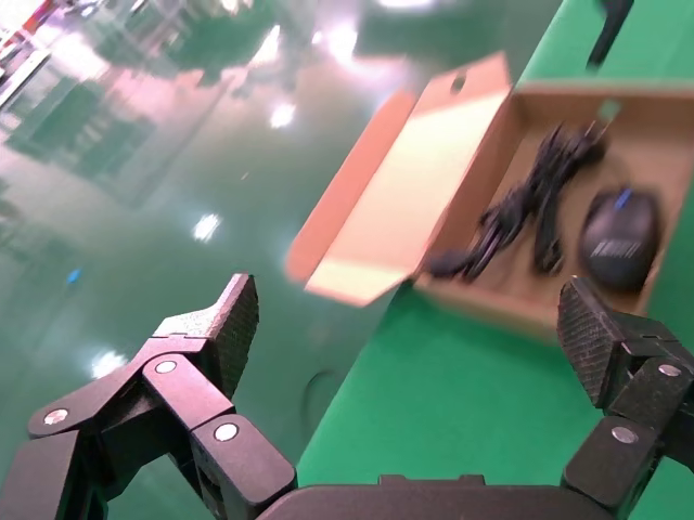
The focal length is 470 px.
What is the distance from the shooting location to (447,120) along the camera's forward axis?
51.5 centimetres

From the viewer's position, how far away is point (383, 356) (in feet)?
1.421

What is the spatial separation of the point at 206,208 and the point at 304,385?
85.3 centimetres

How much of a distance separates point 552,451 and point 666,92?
301 mm

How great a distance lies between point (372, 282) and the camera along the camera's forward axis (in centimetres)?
43.7

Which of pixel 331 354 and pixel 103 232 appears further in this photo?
pixel 103 232

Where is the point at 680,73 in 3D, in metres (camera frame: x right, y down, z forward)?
(0.316, -0.178, 0.425)

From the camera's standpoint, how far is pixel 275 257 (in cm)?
143.6

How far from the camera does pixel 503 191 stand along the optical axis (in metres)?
0.459

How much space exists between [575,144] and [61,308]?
1968mm

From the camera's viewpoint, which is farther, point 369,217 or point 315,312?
point 315,312

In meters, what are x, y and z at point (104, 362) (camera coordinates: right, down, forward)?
(-0.784, 0.334, 1.576)

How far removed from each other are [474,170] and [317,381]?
837mm

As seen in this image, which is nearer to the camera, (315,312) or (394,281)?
(394,281)

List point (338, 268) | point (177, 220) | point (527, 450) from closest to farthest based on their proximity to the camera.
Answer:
point (527, 450), point (338, 268), point (177, 220)

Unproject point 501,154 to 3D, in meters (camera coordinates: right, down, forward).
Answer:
(0.155, -0.106, 0.464)

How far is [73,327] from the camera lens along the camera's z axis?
176.1 centimetres

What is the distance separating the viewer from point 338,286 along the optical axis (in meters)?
0.472

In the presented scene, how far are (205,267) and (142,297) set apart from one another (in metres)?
0.266

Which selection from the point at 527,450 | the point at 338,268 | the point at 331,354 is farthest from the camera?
the point at 331,354

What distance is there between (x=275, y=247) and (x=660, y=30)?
1.148 metres

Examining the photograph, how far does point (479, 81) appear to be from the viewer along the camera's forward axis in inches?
19.84

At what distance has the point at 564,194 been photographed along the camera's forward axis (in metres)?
0.422
